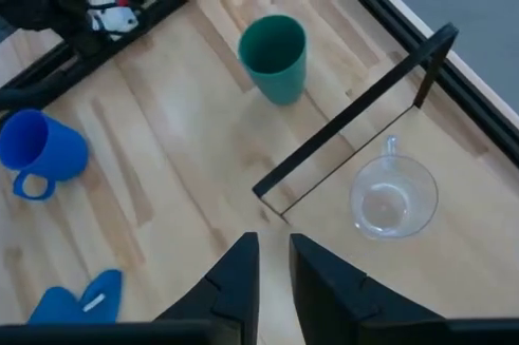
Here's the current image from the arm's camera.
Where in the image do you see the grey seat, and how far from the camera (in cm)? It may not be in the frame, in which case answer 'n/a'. n/a
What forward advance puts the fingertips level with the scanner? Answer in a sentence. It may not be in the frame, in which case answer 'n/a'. n/a
Is a dark green cup in the frame? yes
